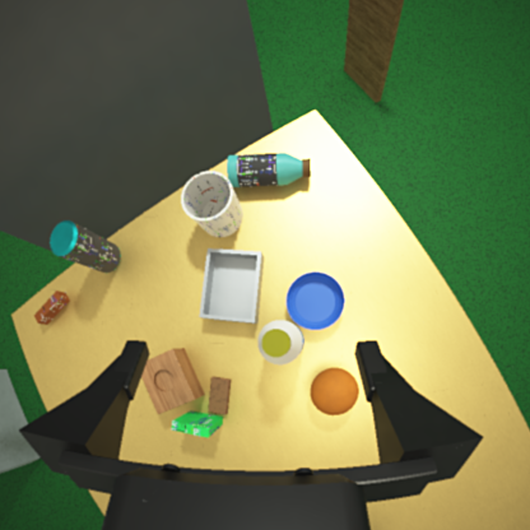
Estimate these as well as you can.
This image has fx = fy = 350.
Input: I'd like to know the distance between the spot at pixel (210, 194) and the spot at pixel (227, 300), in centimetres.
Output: 17cm
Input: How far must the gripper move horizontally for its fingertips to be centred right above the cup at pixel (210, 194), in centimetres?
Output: 23cm
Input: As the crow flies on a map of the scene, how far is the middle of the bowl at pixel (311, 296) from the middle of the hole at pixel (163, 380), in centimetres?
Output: 24cm
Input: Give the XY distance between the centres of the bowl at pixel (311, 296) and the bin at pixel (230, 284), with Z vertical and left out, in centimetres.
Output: 12cm
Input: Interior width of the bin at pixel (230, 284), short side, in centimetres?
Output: 7cm
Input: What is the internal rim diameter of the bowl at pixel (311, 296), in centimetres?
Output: 8cm
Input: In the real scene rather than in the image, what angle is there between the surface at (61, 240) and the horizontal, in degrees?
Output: 0°
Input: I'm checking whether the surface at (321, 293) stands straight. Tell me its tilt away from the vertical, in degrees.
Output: 90°
